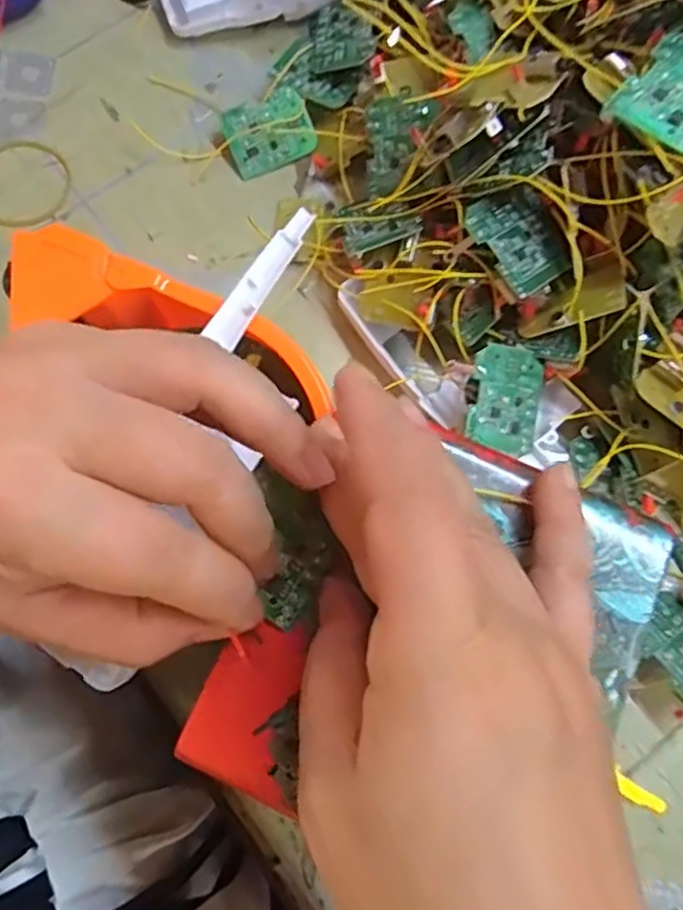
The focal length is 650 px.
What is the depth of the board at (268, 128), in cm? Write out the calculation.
Endpoints: (228, 150), (310, 116)
Real size ~ 4.4 cm
Size in pixels = sqrt((310 - 228)**2 + (150 - 116)**2) = 89 px
Depth = focal length * real size / size in pixels = 650 * 4.4 / 89 = 32.1 cm
